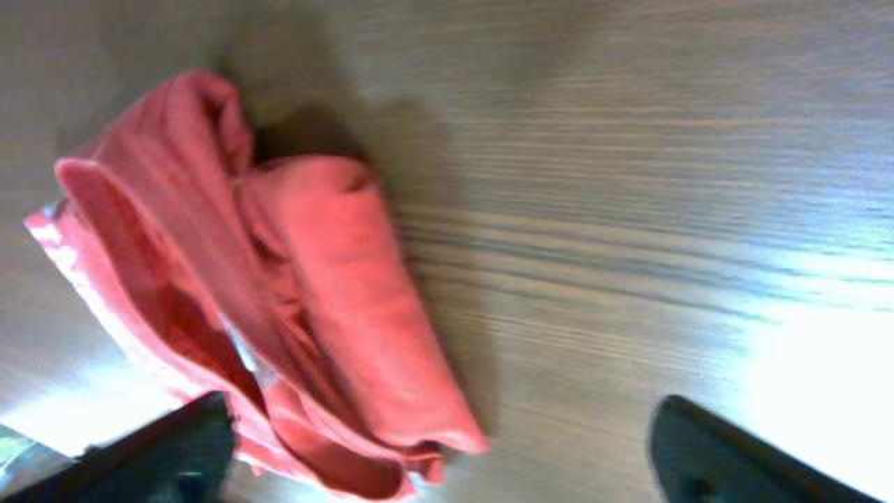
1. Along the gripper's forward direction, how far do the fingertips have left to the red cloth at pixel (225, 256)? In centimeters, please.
10.2 cm
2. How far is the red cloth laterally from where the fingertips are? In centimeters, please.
9.3 cm to the left
